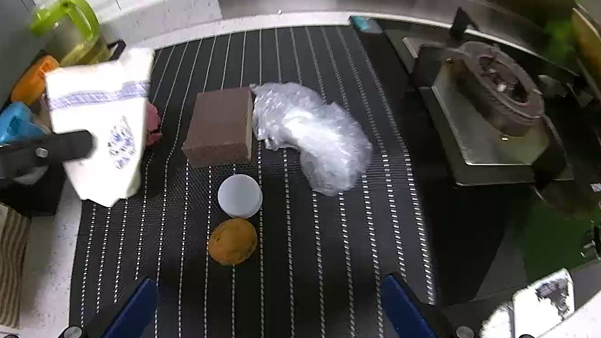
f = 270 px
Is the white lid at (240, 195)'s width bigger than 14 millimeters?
yes
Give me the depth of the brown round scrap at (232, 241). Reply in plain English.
In camera coordinates, the brown round scrap at (232, 241) has a depth of 180 millimeters.
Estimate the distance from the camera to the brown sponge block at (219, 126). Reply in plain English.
In this image, the depth of the brown sponge block at (219, 126) is roughly 199 millimeters.
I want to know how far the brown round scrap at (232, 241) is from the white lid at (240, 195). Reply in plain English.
A straight line from the brown round scrap at (232, 241) to the white lid at (240, 195) would be 34 millimeters long.
